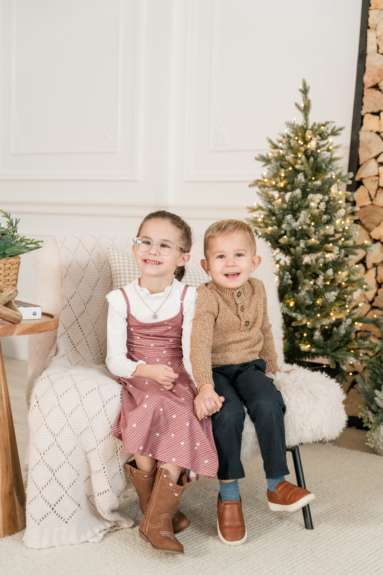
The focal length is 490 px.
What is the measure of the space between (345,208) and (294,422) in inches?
46.1

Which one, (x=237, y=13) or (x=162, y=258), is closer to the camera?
(x=162, y=258)

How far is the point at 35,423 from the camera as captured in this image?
151cm

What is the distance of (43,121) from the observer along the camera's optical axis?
12.3 ft

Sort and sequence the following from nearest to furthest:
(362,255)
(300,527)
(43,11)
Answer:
1. (300,527)
2. (362,255)
3. (43,11)

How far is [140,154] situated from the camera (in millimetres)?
3348

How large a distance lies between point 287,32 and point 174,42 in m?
0.81

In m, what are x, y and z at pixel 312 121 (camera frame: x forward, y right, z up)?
(2.89, 0.71, 0.97)

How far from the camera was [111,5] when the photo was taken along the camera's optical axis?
3381mm

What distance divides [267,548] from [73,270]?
1.20 m

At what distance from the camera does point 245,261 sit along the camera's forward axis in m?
1.76

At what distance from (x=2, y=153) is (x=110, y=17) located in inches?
54.2

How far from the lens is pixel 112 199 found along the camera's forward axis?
347 centimetres

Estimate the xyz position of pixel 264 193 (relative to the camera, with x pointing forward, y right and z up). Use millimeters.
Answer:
(2400, 354, 458)

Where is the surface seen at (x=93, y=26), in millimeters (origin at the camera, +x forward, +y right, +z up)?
(3467, -687, 1835)

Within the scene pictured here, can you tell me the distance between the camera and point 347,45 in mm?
2791

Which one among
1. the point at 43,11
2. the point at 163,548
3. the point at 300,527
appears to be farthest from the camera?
the point at 43,11

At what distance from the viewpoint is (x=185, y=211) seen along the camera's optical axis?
132 inches

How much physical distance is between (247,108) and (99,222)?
1.29 metres

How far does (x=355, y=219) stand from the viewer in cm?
260

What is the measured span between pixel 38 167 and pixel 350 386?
277cm

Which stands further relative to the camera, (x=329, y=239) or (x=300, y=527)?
(x=329, y=239)

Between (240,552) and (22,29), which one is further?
(22,29)
